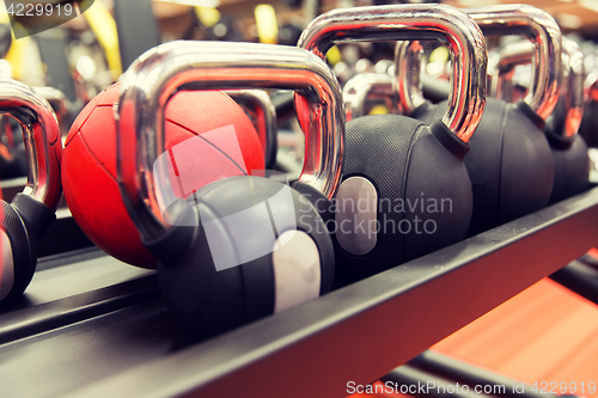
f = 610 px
Is the kettlebell located at <240, 213>'s width under 10in? Write 1 for yes and 0 for no.
1
Estimate the true distance between the red medicine ball located at <187, 155> and the kettlebell located at <240, 213>. Use inches.
5in
Judging by the image, how wide do you think the red medicine ball is in inches?
9in
Width across the shiny steel handle located at <218, 74>, please. Use inches.
8in
